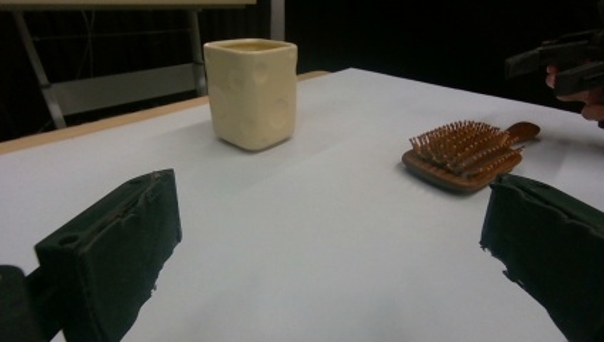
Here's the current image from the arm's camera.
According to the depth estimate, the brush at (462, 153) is 30.4cm from the camera.
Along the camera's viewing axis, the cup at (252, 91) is 31.5cm out.
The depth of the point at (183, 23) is 186.2cm.
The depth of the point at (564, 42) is 37.7cm.
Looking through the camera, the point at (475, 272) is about 21.0cm away.
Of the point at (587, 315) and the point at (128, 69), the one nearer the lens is the point at (587, 315).
